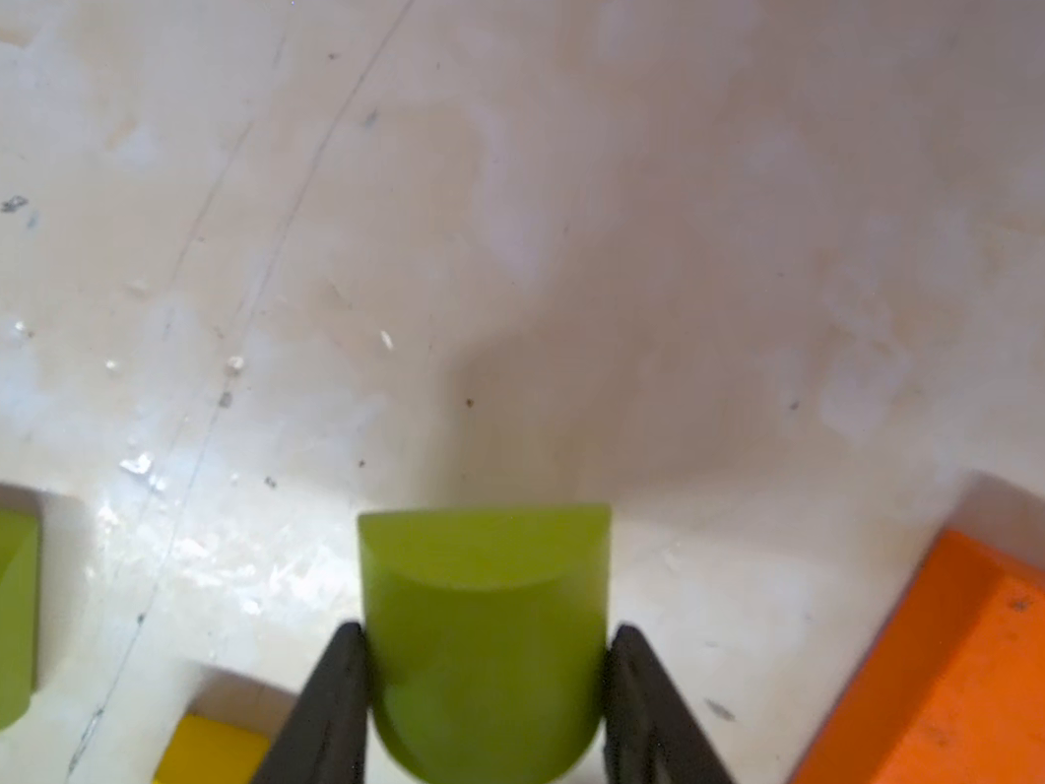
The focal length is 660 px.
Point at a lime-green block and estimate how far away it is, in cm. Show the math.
Location: (484, 573)
Endpoints: (372, 657), (603, 650)
Span in pixels = √((603 − 372)² + (657 − 650)²) = 231 px
Physical span ≈ 3.2 cm
Distance = focal length × physical span / span in pixels = 660 × 3.2 / 231 = 9.1 cm
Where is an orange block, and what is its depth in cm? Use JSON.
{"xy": [948, 716], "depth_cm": 11.3}
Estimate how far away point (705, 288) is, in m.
0.113
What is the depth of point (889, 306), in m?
0.114
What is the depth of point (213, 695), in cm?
12.3
